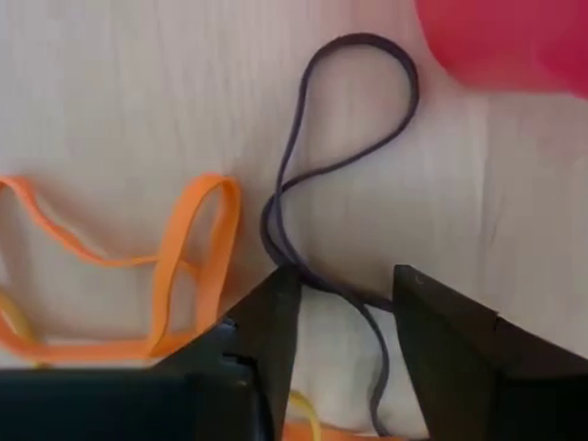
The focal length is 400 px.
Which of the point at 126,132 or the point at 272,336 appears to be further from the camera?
the point at 126,132

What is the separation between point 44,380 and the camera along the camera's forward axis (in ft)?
0.116

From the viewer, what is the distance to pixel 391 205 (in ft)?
0.335

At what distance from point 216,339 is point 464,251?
7.1 cm

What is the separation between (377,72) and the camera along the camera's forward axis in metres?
0.095

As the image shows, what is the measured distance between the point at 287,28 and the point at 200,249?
0.189ft

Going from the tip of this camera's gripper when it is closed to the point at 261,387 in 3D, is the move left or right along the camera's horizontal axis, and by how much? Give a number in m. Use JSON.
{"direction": "left", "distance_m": 0.018}

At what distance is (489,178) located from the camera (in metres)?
0.101

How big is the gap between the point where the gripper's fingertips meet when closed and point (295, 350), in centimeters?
2.1

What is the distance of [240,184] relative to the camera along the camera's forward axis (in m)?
0.100

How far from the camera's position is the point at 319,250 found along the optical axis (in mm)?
104

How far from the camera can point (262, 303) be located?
0.266 feet

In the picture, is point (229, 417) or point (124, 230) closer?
point (229, 417)

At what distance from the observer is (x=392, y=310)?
0.347 feet

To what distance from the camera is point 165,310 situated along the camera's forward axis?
9.9cm

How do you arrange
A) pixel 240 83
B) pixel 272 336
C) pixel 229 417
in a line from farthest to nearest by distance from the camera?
pixel 240 83 > pixel 272 336 > pixel 229 417

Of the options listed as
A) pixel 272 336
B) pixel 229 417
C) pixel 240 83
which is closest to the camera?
pixel 229 417

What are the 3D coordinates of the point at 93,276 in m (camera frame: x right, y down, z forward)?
(-0.052, 0.014, 0.103)

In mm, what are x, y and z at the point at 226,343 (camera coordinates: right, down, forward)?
(-11, 20, 65)

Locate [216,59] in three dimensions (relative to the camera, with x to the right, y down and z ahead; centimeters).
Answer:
(-1.8, -3.8, 9.4)

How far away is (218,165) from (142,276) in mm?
35

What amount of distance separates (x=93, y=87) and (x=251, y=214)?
0.048 meters

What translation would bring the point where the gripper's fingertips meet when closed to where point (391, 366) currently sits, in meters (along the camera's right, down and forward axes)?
(0.015, 0.022, 0.003)

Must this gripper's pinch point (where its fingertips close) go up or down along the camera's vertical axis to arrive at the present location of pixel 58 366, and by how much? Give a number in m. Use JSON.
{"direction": "down", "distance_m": 0.020}

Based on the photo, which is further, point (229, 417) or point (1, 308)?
point (1, 308)

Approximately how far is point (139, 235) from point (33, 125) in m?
0.036
